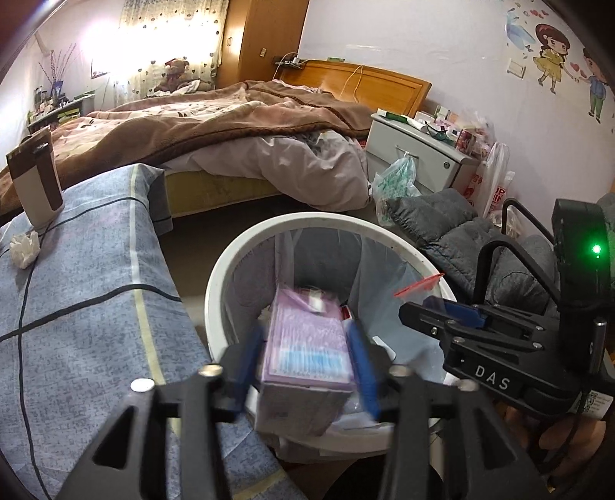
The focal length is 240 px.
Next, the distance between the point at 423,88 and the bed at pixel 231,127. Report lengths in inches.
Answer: 38.5 in
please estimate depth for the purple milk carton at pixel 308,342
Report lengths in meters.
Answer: 0.093 m
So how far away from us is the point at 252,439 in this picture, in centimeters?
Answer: 11.4 cm
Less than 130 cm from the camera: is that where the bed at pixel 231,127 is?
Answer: yes
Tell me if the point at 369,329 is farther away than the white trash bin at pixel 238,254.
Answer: yes
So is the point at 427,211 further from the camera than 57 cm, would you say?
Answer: no
